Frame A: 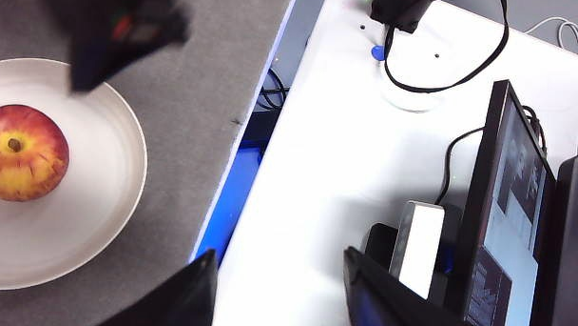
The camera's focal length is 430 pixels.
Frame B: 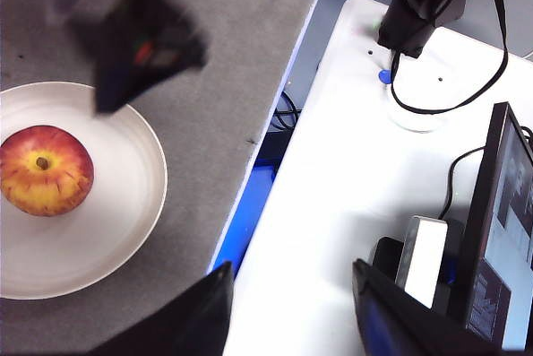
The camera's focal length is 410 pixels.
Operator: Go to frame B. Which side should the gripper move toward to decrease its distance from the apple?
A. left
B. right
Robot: A
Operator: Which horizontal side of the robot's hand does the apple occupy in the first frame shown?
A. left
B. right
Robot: A
